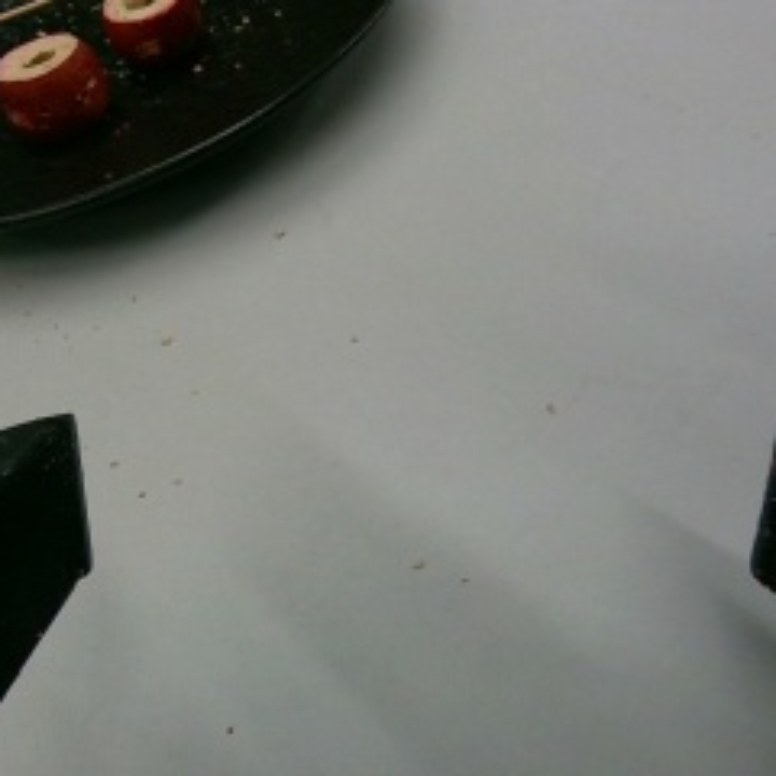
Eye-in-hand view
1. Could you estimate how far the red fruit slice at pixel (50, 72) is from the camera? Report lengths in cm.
About 19.0 centimetres.
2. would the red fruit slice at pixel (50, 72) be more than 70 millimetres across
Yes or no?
No.
